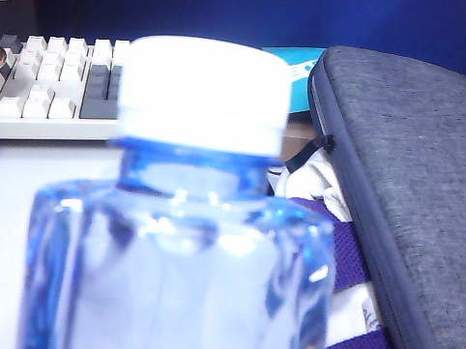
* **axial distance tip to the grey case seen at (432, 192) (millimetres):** 109
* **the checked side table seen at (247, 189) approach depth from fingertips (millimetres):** Not in the image
